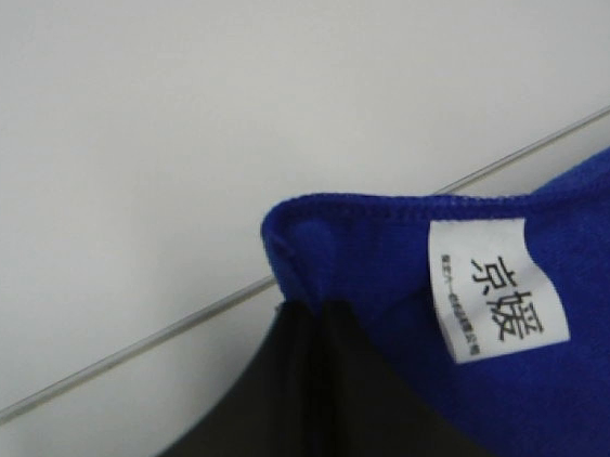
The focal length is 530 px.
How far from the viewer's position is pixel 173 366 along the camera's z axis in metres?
0.178

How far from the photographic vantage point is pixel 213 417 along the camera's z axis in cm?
7.5

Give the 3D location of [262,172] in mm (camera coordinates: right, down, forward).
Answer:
(-18, -23, 221)

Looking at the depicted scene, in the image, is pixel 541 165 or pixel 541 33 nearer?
pixel 541 165

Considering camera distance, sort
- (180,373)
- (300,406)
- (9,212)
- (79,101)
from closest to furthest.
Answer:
(300,406) → (180,373) → (9,212) → (79,101)

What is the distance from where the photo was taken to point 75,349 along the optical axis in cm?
18.3

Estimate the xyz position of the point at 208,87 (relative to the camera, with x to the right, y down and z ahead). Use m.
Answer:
(-0.046, -0.067, 0.251)

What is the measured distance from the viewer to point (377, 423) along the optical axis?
73 millimetres

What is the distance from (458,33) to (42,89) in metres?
0.204

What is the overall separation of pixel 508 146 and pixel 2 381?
20.6 cm

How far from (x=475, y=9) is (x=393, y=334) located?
0.608 ft

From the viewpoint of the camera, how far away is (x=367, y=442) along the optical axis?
2.69 inches

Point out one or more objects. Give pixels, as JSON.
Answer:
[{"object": "small white tag", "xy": [496, 290]}, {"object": "hem", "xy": [335, 211]}]

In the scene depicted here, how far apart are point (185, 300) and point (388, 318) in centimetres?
7.1

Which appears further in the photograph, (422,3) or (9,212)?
(422,3)

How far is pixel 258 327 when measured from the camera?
184 millimetres

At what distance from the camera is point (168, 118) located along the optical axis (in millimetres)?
240

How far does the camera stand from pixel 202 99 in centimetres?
24.6
